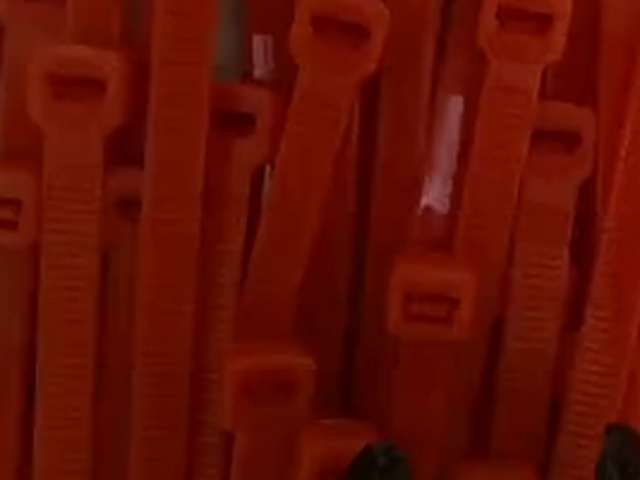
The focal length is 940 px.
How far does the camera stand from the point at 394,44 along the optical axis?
3.87 inches

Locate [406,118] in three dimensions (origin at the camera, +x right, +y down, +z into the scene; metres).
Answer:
(0.009, -0.013, 0.100)

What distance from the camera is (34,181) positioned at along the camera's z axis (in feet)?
0.332

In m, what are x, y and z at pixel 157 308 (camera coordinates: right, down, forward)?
(-0.016, 0.007, 0.103)

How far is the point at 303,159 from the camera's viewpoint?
99 millimetres

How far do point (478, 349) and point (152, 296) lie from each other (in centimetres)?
3.4

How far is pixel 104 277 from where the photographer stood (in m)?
0.104

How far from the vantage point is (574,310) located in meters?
0.101

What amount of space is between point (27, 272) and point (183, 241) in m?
0.017

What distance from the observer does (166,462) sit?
106 mm

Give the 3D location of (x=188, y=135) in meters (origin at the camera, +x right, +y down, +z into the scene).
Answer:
(-0.013, -0.011, 0.099)

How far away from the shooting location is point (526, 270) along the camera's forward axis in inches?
3.92

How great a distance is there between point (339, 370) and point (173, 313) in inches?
0.73

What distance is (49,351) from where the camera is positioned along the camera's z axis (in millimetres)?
105

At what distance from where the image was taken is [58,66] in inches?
3.85

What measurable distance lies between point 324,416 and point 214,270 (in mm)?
20
